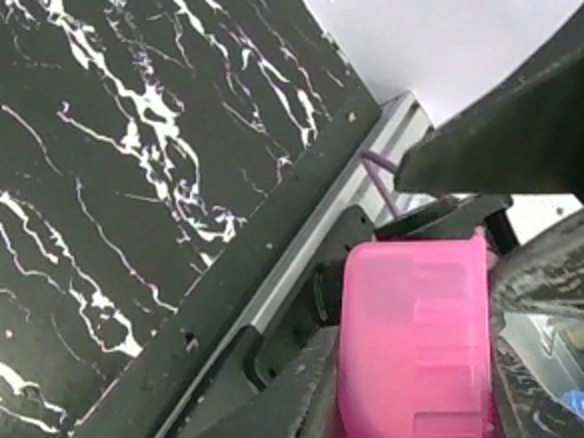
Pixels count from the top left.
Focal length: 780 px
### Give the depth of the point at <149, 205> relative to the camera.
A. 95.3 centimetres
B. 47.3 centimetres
B.

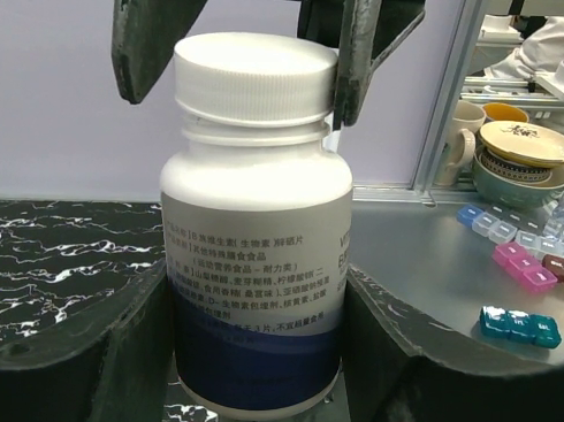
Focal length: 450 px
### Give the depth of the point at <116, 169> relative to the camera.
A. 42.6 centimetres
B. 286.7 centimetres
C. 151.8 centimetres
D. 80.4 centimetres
D.

